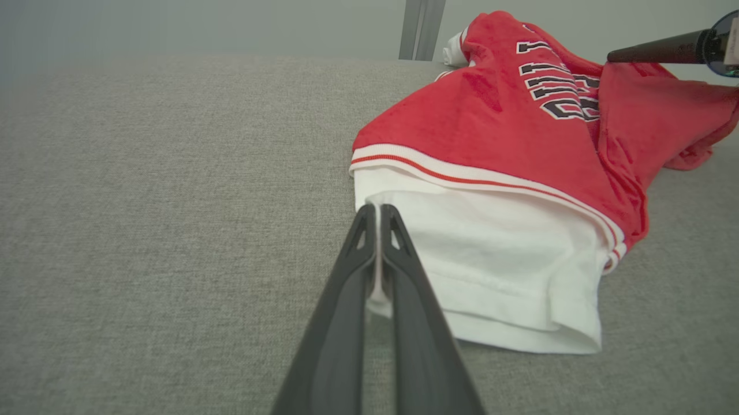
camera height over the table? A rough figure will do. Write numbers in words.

five inches

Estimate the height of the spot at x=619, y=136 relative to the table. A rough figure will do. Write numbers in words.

one inch

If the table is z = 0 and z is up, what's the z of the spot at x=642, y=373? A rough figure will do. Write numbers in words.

zero inches

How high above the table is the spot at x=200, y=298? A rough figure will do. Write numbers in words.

zero inches

